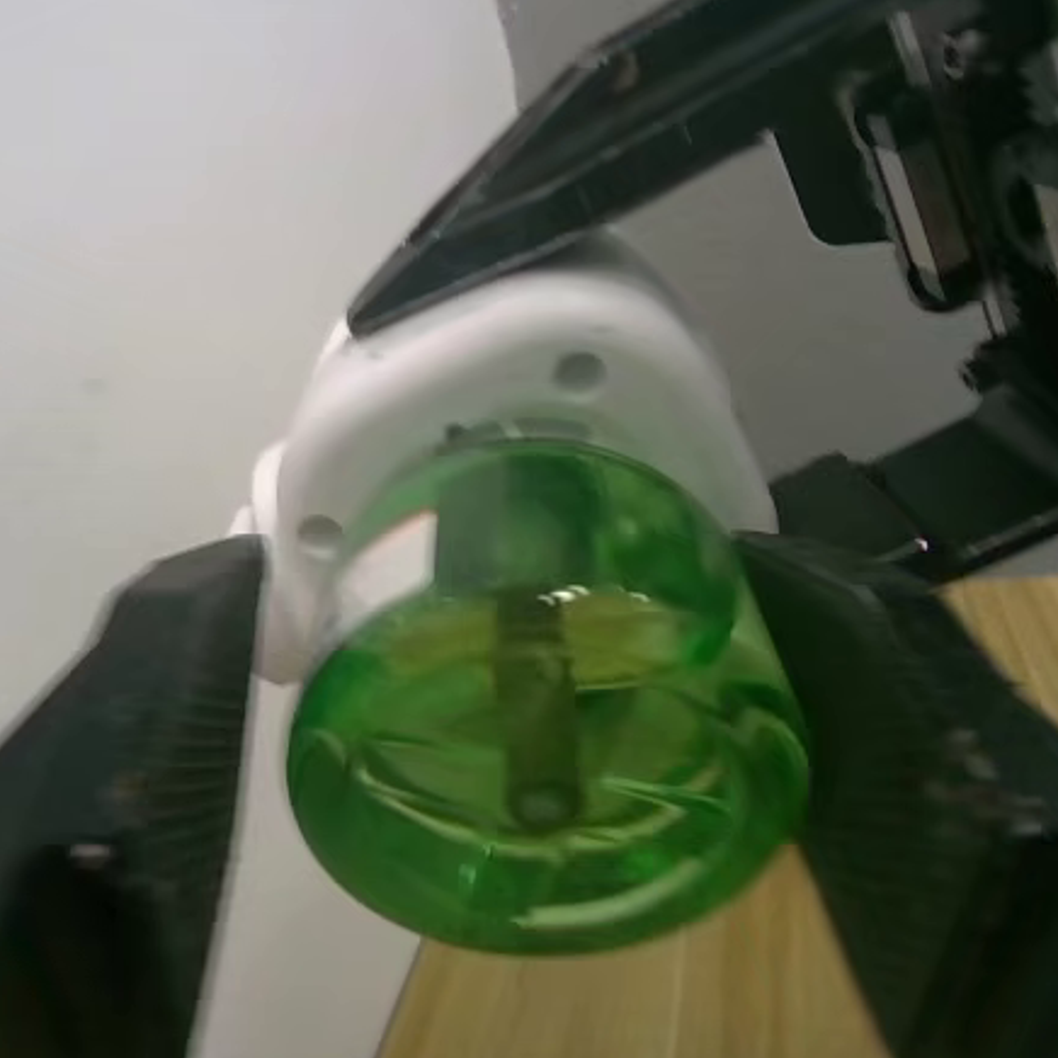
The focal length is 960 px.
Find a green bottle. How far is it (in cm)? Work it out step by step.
Pixel: (552, 743)
Edges: (495, 950), (633, 464)
Span in the image = sqrt((633 - 495)^2 + (950 - 464)^2) = 505 px
Real span: about 4.6 cm
Distance from the camera = focal length * real span / span in the image = 960 * 4.6 / 505 = 8.7 cm
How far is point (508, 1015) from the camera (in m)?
0.333
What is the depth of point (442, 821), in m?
0.084
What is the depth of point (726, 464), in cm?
10.2
